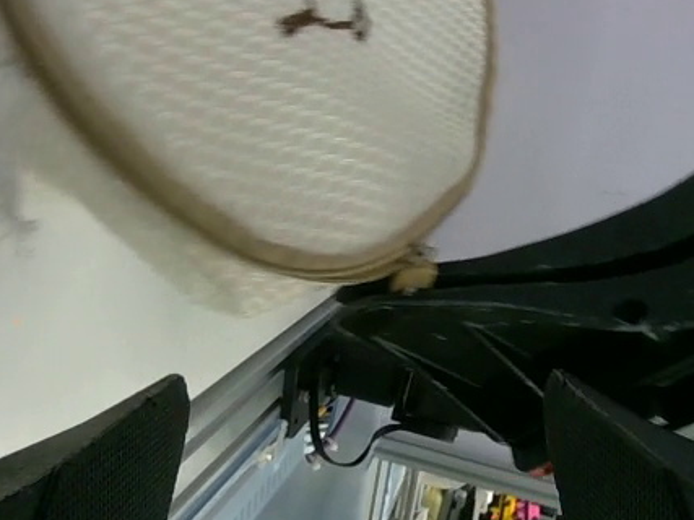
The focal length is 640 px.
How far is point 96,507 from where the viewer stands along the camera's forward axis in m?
0.10

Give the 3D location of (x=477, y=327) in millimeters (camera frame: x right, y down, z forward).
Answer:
(37, 19, 181)

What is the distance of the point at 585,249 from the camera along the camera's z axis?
190 millimetres

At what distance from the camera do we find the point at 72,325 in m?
0.24

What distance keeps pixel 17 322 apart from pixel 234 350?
0.596 ft

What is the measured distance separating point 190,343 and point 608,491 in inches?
10.18

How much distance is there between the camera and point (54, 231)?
0.22m

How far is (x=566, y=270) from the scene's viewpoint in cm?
18.7

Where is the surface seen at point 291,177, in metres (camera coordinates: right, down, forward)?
(-0.012, -0.017, 0.137)

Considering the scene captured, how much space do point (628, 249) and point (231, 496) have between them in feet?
1.07

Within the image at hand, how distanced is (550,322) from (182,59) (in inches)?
4.63

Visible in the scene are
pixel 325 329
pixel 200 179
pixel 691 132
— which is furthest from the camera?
pixel 691 132

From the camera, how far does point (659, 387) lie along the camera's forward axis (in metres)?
0.18

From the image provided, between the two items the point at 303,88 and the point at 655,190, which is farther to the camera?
the point at 655,190

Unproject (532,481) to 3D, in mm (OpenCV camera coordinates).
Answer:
(234, 280, 780)

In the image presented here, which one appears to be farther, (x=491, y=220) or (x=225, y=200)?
(x=491, y=220)

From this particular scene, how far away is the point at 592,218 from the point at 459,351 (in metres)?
0.63

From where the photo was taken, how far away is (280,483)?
1.676 feet

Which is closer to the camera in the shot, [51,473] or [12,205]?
[51,473]

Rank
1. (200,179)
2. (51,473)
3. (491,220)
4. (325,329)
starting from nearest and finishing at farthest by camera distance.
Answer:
(51,473) → (200,179) → (325,329) → (491,220)

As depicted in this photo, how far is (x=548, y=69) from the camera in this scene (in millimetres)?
736

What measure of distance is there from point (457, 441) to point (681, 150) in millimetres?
443

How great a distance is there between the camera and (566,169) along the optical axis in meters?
0.76
